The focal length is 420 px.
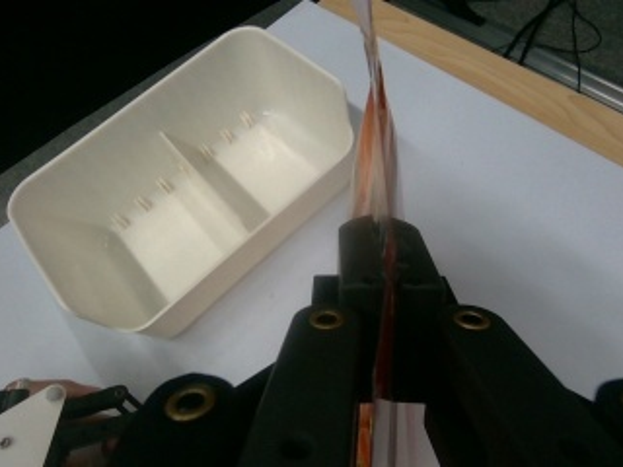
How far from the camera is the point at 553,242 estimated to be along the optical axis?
1.012 ft

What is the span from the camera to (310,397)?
5.5 cm

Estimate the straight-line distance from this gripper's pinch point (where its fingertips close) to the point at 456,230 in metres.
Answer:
0.24

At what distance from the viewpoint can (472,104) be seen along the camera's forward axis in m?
0.38

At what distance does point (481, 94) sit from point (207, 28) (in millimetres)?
1144

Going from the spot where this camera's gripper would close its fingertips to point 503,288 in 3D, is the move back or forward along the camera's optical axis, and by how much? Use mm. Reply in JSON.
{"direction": "forward", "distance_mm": 190}

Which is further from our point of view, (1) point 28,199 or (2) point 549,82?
(2) point 549,82

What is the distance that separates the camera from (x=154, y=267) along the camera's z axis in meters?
0.37

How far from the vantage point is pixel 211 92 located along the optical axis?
370mm

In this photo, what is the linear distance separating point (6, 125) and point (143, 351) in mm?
1116

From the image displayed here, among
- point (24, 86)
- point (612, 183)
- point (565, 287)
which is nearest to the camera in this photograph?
point (565, 287)

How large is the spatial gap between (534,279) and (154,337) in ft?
0.92

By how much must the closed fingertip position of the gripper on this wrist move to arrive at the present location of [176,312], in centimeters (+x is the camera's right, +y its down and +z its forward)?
(-10.9, 4.9, 19.0)

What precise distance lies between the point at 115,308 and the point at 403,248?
0.30 metres

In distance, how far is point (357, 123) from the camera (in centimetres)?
39.5

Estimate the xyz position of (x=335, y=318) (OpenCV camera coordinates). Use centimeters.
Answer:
(0.4, 1.5, 7.4)

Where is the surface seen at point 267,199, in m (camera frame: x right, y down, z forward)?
(-0.038, -0.030, 0.378)

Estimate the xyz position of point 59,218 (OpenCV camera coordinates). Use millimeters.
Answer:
(-201, -12, 347)

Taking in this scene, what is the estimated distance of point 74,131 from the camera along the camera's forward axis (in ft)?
4.27

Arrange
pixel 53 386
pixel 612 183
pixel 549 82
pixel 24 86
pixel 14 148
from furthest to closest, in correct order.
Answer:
pixel 14 148 > pixel 24 86 > pixel 549 82 > pixel 612 183 > pixel 53 386

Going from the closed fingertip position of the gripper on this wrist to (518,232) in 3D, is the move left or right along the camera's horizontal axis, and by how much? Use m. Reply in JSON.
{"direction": "right", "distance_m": 0.145}

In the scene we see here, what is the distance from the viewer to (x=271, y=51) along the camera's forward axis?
354mm

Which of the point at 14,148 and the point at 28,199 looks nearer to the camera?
the point at 28,199

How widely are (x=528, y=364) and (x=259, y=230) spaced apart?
256 mm

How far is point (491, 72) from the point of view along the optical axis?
1.367ft

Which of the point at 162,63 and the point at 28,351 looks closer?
the point at 28,351

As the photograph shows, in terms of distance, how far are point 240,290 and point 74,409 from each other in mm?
136
